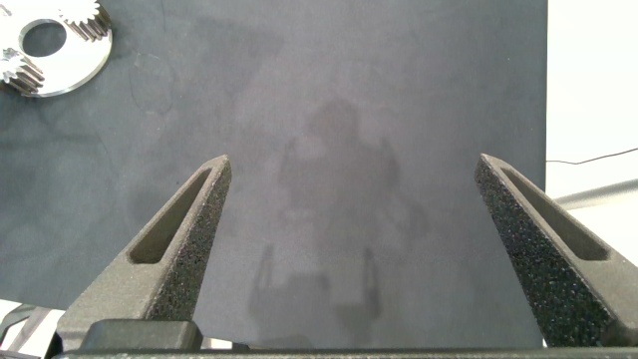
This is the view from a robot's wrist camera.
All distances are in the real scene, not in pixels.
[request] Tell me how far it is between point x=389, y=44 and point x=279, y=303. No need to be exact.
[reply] 33 cm
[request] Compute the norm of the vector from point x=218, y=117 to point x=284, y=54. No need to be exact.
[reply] 11 cm
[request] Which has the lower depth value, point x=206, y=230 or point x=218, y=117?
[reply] point x=206, y=230
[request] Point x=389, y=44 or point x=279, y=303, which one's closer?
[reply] point x=279, y=303
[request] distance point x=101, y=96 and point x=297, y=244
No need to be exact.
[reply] 27 cm
